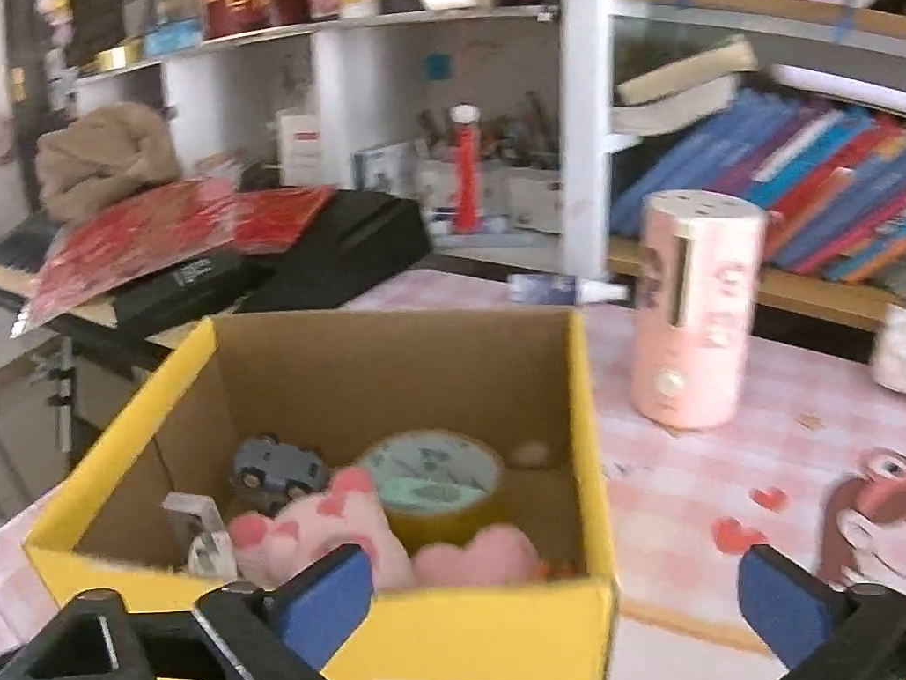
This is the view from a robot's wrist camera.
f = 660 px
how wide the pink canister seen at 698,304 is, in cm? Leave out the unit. 8.5
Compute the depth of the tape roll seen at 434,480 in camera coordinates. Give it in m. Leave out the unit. 0.365
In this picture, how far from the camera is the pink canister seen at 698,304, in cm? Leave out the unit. 42.7
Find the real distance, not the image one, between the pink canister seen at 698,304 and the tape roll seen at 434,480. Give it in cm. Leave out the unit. 20.5
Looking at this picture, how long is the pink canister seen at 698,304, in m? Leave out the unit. 0.173
